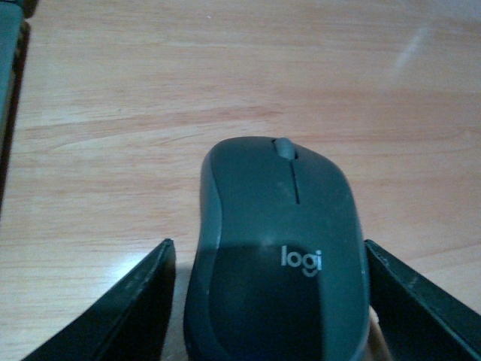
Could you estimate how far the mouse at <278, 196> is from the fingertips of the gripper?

2 cm

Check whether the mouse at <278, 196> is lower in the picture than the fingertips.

no

